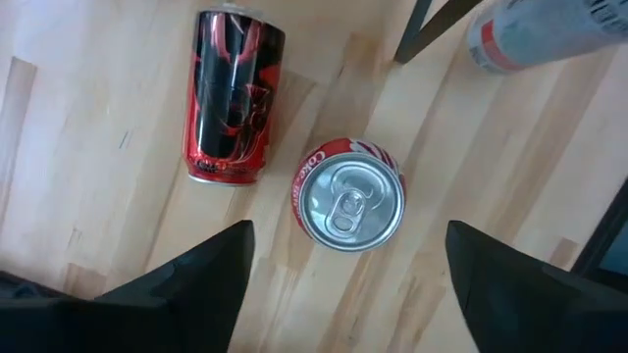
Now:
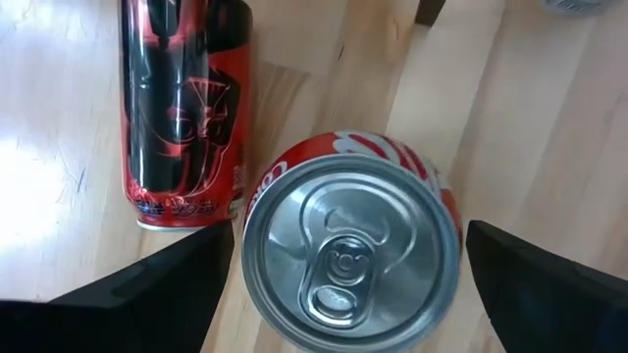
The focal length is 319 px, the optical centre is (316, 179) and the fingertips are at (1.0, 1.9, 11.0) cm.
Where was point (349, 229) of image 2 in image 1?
[354, 188]
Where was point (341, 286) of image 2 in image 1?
[347, 217]
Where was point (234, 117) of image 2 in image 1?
[268, 111]
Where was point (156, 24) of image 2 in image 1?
[229, 45]
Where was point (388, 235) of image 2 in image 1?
[372, 193]
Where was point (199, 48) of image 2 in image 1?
[255, 64]
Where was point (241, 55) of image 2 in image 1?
[277, 69]
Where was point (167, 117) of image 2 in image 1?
[227, 108]
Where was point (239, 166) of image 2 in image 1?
[267, 145]
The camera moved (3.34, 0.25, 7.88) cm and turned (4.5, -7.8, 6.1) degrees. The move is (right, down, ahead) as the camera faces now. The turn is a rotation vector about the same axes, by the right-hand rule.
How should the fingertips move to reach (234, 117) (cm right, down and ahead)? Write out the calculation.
Same point in image 1: (268, 111)
Lens distortion: small
Corrected for the turn = (268, 111) rotated by (-4.5, 7.8, -6.1) degrees = (307, 141)
Disparity in x = 307 − 234 = 73 px
Pixels from centre = 307 − 316 = -9 px
Depth = (focal length × move right − pixels from centre × move ahead) / disparity = (319 × 3.34 − (-9) × 7.88) / 73 = (1065.46 − (-70.92)) / 73 = 1136.38 / 73 = 15.6 cm
Right of the camera = (x − centre x) × depth / focal length = (234 − 316) × 15.6 / 319 = -4.0 cm
Down from the camera = (y − centre y) × depth / focal length = (117 − 179) × 15.6 / 319 = -3.0 cm
Offset = (right, down, depth) − fingertips = (-4.0, -3.0, 15.6) − (1.0, 1.9, 11.0) = (-5.0, -4.9, 4.6) cm
Would closing now pinch that exact spot? no
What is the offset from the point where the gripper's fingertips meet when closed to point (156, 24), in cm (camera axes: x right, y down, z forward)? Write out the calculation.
Same point in image 1: (229, 45)
Lens distortion: small
Corrected for the turn = (229, 45) rotated by (-4.5, 7.8, -6.1) degrees = (264, 84)
Disparity in x = 264 − 156 = 108 px
Pixels from centre = 264 − 316 = -52 px
Depth = (focal length × move right − pixels from centre × move ahead) / disparity = (319 × 3.34 − (-52) × 7.88) / 108 = (1065.46 − (-409.76)) / 108 = 1475.22 / 108 = 13.7 cm
Right of the camera ≈ -7.0 cm
Down from the camera ≈ -6.8 cm
Offset = (right, down, depth) − fingertips = (-7.0, -6.8, 13.7) − (1.0, 1.9, 11.0) = (-8.0, -8.7, 2.7) cm
Would closing now pinch that exact spot? no
